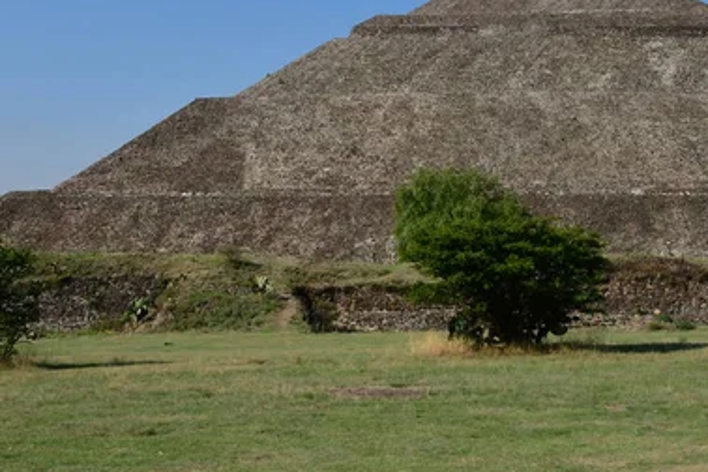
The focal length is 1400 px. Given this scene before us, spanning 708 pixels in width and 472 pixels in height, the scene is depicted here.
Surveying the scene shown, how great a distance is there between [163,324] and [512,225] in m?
12.3

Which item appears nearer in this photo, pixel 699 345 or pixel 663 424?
pixel 663 424

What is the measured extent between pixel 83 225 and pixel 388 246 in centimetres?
1227

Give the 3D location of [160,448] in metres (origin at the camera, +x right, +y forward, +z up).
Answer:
(-1.57, 11.39, -1.72)

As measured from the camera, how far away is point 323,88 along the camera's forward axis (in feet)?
222

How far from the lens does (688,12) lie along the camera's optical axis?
252 feet

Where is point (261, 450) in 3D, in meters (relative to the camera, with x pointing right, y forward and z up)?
(-0.74, 11.24, -1.72)

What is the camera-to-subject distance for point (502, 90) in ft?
217

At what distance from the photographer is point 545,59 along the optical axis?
69.6 metres

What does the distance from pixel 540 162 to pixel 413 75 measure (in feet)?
37.3

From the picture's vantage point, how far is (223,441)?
463 inches

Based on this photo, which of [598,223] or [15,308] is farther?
[598,223]

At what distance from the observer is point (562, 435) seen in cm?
1187

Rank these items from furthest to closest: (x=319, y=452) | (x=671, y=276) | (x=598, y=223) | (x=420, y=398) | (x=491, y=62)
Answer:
(x=491, y=62)
(x=598, y=223)
(x=671, y=276)
(x=420, y=398)
(x=319, y=452)

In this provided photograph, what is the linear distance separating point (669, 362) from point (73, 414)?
850cm

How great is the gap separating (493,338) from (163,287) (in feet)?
46.7

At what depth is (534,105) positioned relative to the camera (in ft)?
211

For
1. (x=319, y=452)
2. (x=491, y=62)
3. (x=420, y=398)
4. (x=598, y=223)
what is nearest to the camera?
(x=319, y=452)

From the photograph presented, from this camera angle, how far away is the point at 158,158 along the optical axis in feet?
199

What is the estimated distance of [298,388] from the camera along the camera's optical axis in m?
15.7

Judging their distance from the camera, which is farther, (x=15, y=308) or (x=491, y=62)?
(x=491, y=62)

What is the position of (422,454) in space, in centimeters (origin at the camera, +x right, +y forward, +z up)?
(53, 1091, -169)

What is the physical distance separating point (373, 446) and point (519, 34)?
63.1 metres
